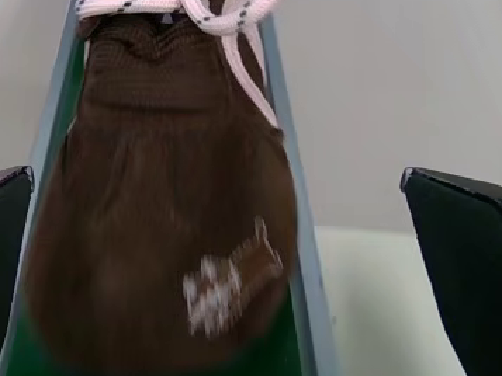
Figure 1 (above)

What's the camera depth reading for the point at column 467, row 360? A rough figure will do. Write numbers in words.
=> ninety-one millimetres
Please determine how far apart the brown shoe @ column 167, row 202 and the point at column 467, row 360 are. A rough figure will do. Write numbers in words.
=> seventy-one millimetres
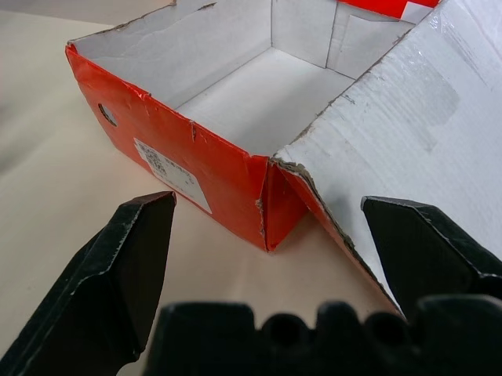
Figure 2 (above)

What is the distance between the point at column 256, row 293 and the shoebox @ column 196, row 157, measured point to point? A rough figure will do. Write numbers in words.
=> seventy-three millimetres
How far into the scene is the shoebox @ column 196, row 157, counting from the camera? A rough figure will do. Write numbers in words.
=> one hundred thirty-one millimetres
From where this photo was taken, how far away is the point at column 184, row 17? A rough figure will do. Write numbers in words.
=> two hundred twenty-four millimetres
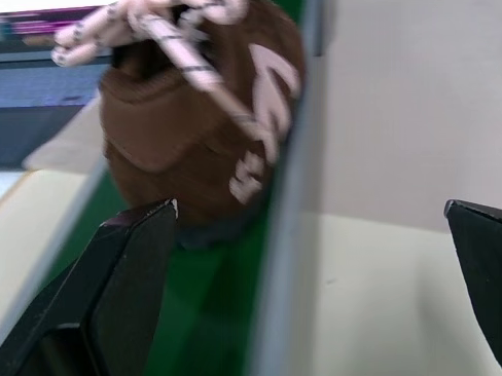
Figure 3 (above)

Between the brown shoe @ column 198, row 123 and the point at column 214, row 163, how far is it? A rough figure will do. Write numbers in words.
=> eighteen millimetres
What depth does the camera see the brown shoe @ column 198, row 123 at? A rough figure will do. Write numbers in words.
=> one hundred thirty-two millimetres
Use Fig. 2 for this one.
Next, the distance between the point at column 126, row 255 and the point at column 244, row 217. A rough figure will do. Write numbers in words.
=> eighty-eight millimetres
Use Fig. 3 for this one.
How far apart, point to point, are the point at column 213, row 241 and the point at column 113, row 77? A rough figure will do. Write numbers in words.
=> seventy-three millimetres
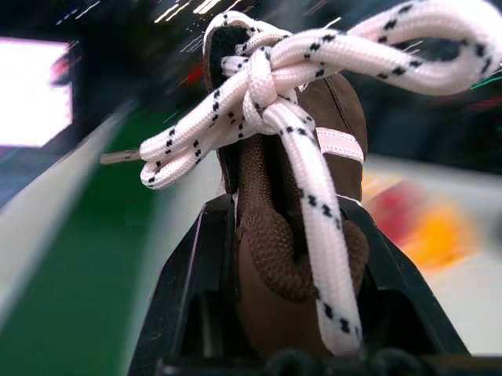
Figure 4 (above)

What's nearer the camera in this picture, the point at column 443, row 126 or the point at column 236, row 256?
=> the point at column 236, row 256
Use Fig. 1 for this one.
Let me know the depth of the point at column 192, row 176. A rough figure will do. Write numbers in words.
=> one hundred thirty-seven millimetres
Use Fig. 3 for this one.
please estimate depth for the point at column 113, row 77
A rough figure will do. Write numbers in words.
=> one hundred thirty-eight millimetres
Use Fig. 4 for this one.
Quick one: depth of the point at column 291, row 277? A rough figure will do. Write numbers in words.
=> fifty-eight millimetres
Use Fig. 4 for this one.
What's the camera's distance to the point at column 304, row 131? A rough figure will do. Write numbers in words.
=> fifty-nine millimetres
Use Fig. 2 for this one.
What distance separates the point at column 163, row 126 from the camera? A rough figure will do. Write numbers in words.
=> one hundred thirty-four millimetres
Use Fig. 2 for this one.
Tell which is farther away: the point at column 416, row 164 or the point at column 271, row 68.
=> the point at column 271, row 68
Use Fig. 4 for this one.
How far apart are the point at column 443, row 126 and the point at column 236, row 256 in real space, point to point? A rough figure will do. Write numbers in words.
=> nine hundred fifty millimetres
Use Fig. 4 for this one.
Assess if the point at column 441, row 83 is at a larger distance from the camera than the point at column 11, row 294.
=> no
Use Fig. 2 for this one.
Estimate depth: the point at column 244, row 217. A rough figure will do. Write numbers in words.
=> one hundred forty-seven millimetres
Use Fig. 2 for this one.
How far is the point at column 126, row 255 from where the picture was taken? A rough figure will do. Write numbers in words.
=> sixty-two millimetres
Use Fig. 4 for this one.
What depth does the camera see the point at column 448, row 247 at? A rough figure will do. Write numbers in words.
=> four hundred six millimetres
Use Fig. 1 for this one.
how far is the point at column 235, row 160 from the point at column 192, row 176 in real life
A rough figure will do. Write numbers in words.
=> twelve millimetres
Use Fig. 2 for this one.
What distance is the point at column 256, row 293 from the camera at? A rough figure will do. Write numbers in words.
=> one hundred fifty-two millimetres
